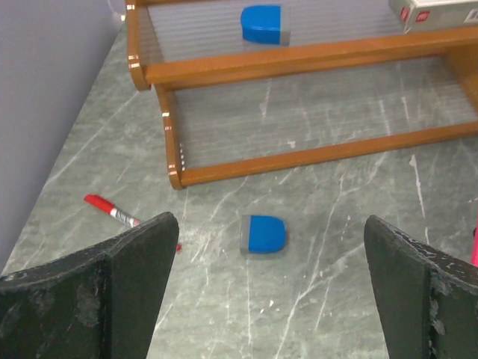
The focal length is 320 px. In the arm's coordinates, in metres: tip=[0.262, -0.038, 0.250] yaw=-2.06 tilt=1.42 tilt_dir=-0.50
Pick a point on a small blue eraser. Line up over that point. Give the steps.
Small blue eraser: at (264, 19)
Spot straight below the gripper: (261, 308)
Gap right in the picture ≈ -0.011 m
Gap up in the picture ≈ 0.254 m
Picture right, in the arm's axes = (cos(yaw), sin(yaw)) = (cos(-2.06), sin(-2.06)) = (-0.470, -0.883)
Picture up, in the arm's axes = (-sin(yaw), cos(yaw)) = (0.883, -0.470)
Move = gap right × picture right + gap up × picture up = -0.011 × (-0.470, -0.883) + 0.254 × (0.883, -0.470) = (0.229, -0.110) m
New position = tip + move = (0.262, -0.038) + (0.229, -0.110) = (0.491, -0.148) m
Length of the move = √(0.229² + (-0.110)²) = 0.254 m
Lined up already (within 0.02 m)? 0.254 ≥ 0.02, so no
